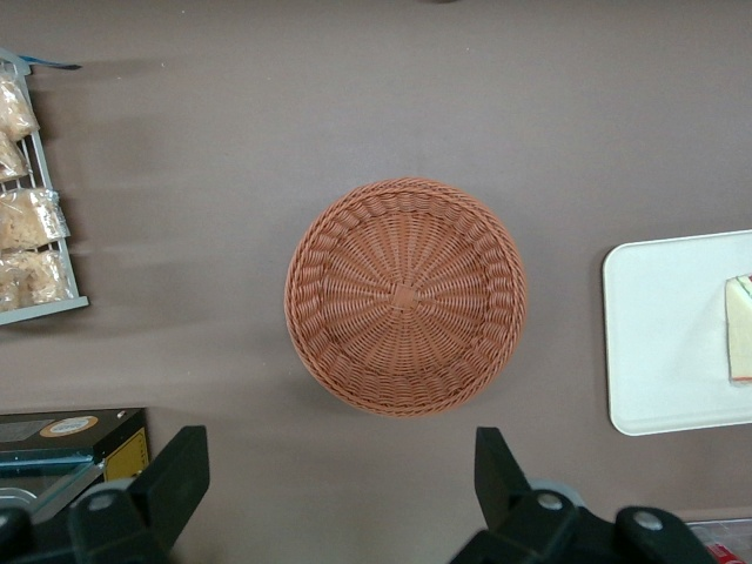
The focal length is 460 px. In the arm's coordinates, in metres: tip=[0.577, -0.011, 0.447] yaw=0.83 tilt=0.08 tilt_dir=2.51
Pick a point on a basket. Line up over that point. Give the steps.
Basket: pixel (405, 295)
Spot straight below the gripper: (370, 298)
Error right in the picture ≈ 0.046 m
Error up in the picture ≈ 0.004 m
Picture right, in the arm's axes = (cos(yaw), sin(yaw)) = (cos(0.83), sin(0.83)) = (0.675, 0.738)
Picture up, in the arm's axes = (-sin(yaw), cos(yaw)) = (-0.738, 0.675)
Move = error right × picture right + error up × picture up = 0.046 × (0.675, 0.738) + 0.004 × (-0.738, 0.675) = (0.028, 0.037) m
Target = tip + move = (0.577, -0.011) + (0.028, 0.037) = (0.605, 0.026) m
Distance to move = √(0.028² + 0.037²) = 0.046 m
Lined up before moving (within 0.02 m)? 0.046 ≥ 0.02, so no
